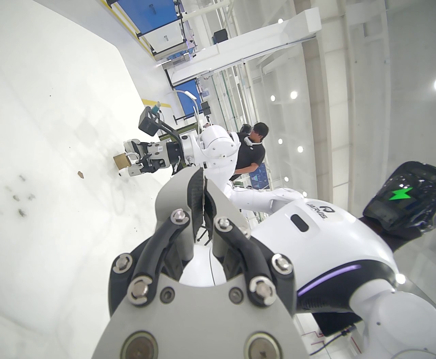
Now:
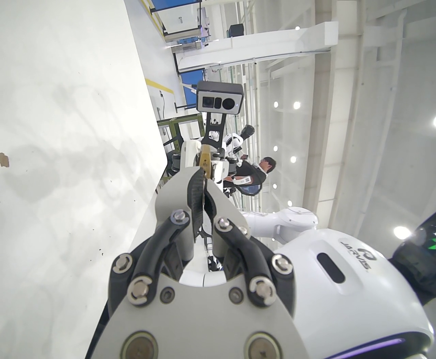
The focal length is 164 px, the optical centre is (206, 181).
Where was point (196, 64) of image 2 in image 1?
[188, 75]
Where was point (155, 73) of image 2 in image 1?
[153, 92]
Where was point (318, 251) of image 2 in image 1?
[296, 218]
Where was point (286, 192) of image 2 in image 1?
[299, 183]
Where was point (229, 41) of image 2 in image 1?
[215, 48]
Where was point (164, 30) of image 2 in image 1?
[152, 51]
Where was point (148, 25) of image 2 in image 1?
[137, 49]
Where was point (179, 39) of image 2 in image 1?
[168, 55]
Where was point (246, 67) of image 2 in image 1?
[236, 68]
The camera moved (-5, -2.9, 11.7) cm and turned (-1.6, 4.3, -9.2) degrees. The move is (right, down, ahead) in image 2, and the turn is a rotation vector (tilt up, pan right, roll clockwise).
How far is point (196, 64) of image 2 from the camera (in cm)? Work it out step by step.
Match in image 1: (188, 75)
Lens distortion: small
Without the rotation = (188, 75) rotated by (1.6, -4.3, 9.2) degrees = (193, 65)
Parallax in x = 193 - 196 = -3 px, too small to triangulate
Estimated depth ≈ 403.9 cm
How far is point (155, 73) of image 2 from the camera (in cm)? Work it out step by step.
Match in image 1: (153, 92)
Lens distortion: small
Without the rotation = (153, 92) rotated by (1.6, -4.3, 9.2) degrees = (154, 75)
Parallax in y = 75 - 73 = 2 px, too small to triangulate
Estimated depth ≈ 311.2 cm
